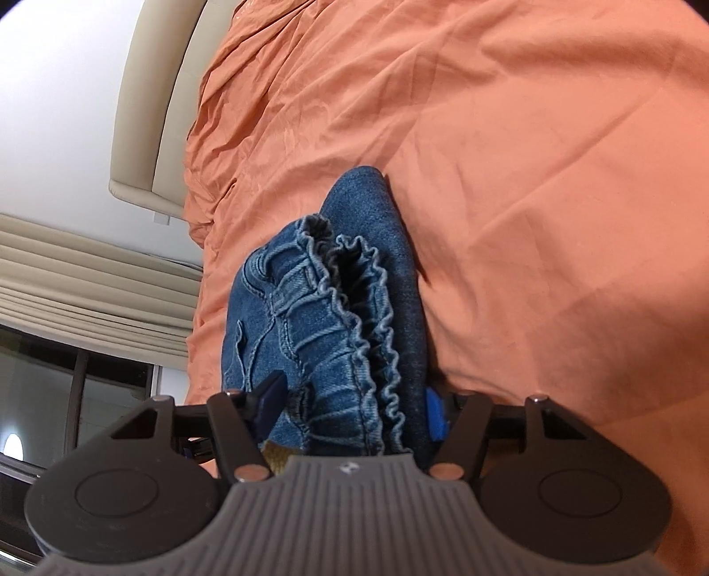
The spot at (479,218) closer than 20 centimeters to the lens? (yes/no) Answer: yes
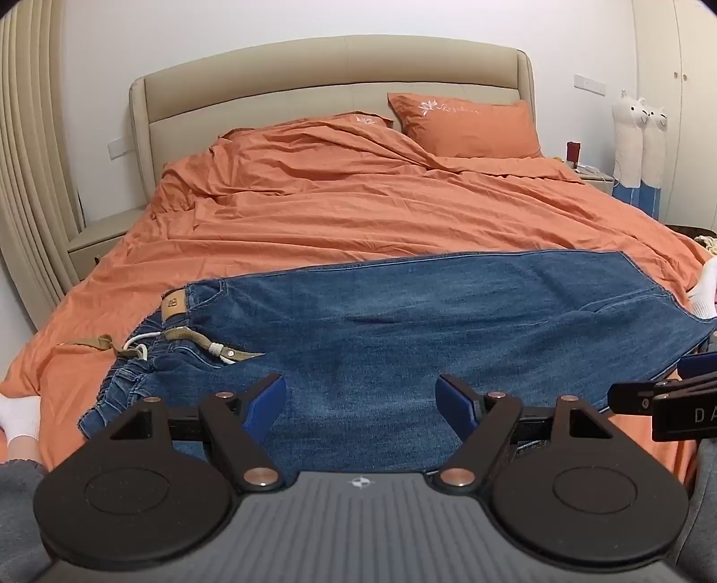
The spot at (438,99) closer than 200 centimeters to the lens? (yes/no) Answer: yes
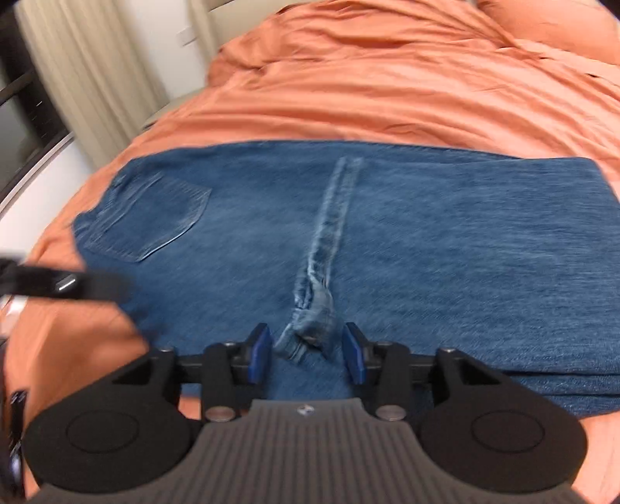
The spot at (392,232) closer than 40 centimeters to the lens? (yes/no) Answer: yes
